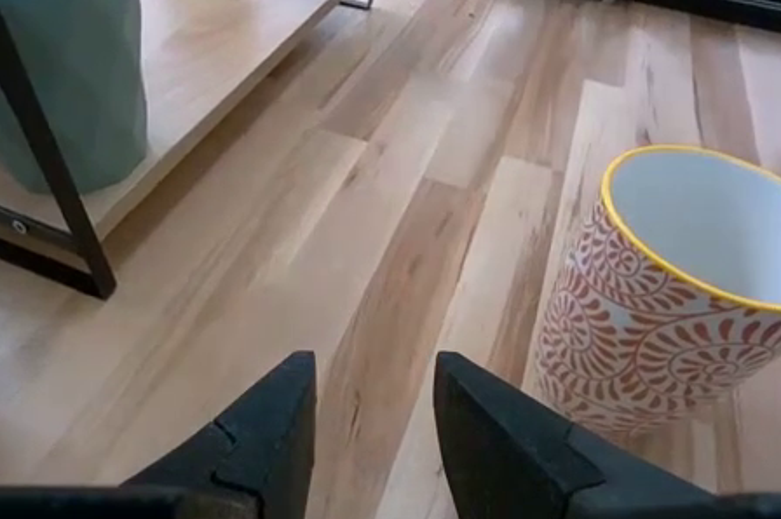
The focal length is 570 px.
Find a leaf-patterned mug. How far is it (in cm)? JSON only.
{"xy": [717, 265], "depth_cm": 23.3}
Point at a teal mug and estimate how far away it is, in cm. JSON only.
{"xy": [70, 6], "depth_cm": 20.8}
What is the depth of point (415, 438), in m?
0.247
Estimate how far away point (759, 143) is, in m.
0.428
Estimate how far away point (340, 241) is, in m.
0.324
